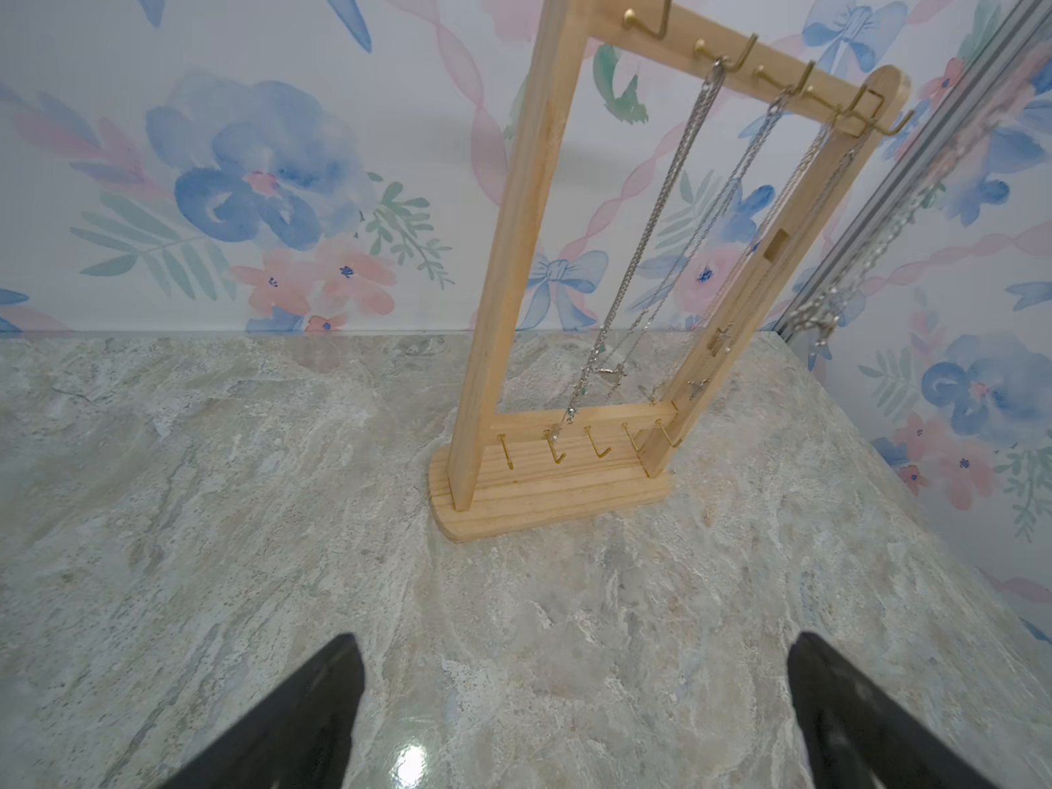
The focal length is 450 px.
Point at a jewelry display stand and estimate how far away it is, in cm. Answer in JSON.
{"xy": [528, 468], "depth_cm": 43.8}
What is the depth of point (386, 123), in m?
0.39
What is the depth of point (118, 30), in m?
0.29
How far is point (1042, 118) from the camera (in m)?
0.55
